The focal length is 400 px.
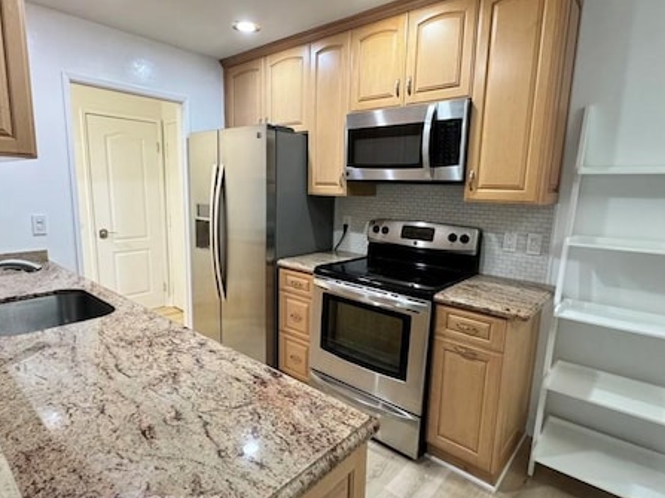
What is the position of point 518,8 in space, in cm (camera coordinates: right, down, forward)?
(83, -108, 181)

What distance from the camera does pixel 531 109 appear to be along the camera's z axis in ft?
6.00

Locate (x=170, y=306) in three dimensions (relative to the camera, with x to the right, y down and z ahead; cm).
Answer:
(-174, 62, 421)

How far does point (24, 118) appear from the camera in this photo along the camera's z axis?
148 centimetres

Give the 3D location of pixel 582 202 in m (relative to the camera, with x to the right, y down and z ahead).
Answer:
(1.25, -0.23, 2.03)

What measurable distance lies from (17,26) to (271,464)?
1.73m

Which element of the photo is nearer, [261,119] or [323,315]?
[323,315]

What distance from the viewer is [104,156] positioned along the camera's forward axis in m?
3.59

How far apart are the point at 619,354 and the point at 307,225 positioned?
1.90 m

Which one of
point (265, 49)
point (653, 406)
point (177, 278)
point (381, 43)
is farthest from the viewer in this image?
point (177, 278)

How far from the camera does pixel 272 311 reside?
267 cm

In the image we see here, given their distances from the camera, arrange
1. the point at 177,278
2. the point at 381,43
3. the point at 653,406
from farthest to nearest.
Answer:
1. the point at 177,278
2. the point at 381,43
3. the point at 653,406

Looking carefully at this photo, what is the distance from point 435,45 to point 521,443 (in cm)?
218

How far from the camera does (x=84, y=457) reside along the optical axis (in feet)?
2.18

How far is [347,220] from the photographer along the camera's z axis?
9.63ft

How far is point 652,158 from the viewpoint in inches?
72.5

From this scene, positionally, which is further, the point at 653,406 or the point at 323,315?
the point at 323,315

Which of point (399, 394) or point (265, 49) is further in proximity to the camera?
point (265, 49)

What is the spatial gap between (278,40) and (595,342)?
2611mm

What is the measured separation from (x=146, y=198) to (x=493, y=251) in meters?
3.22

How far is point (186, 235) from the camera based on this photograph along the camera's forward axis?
315 cm

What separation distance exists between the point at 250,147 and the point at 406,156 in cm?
100

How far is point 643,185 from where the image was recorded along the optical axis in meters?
1.87
